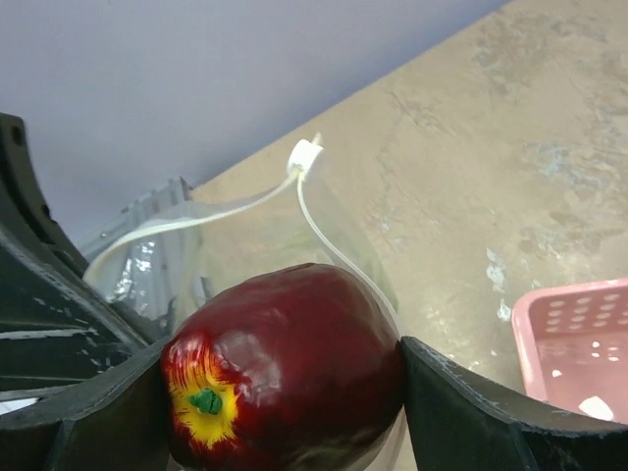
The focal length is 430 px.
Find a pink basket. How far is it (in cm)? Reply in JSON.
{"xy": [620, 334], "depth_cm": 30.4}
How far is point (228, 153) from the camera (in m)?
0.58
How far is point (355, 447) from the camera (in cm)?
11.7
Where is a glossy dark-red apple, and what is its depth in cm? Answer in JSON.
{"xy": [287, 363], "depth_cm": 10.8}
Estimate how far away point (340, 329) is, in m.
0.12
